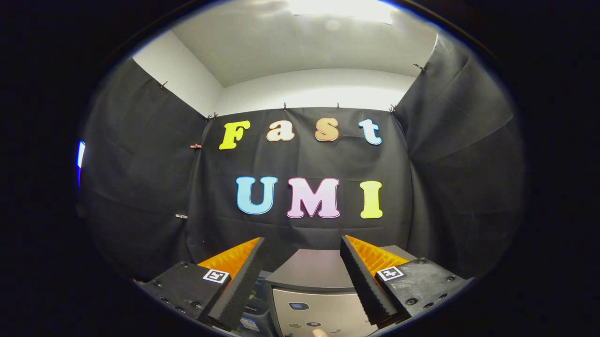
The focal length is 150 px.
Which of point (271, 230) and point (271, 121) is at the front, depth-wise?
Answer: point (271, 230)
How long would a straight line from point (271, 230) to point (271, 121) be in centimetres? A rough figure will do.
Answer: 102 centimetres
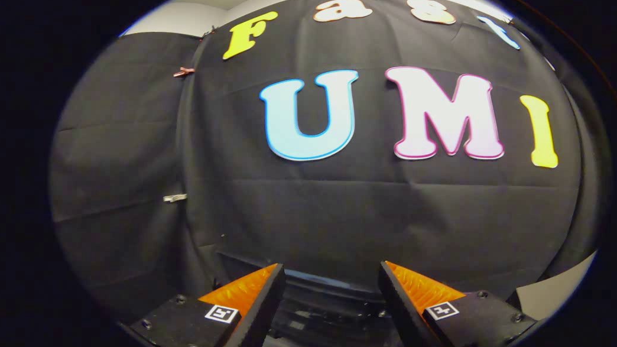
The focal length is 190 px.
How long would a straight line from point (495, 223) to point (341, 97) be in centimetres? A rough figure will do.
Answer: 65 centimetres
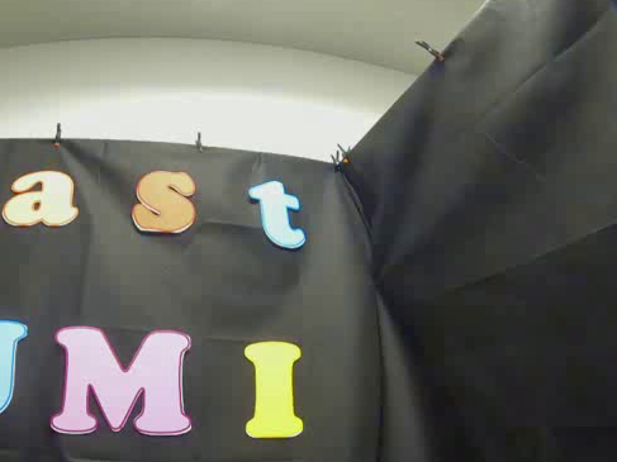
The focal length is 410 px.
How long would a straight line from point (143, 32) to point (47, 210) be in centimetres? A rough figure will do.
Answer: 168 centimetres
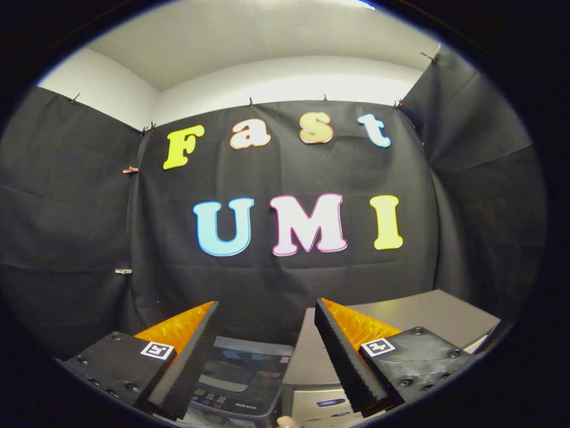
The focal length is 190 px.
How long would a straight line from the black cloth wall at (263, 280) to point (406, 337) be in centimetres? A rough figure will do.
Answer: 85 centimetres
